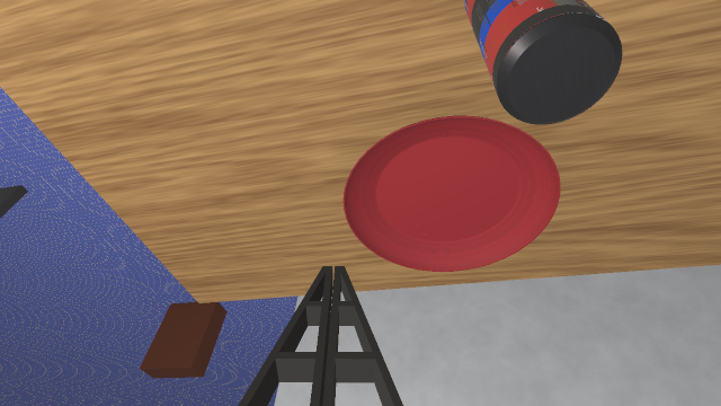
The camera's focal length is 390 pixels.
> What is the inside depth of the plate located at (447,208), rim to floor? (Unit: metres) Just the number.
0.019
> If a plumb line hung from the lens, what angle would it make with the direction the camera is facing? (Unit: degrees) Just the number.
44
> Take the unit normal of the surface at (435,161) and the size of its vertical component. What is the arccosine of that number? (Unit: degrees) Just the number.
0
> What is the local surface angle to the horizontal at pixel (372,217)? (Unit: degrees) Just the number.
23
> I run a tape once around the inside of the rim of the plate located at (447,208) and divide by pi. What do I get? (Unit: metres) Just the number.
0.206
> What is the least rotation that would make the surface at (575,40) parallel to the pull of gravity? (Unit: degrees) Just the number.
90
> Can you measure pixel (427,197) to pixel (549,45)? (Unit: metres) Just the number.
0.248
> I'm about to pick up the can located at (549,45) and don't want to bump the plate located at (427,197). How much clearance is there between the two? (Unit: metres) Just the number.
0.060
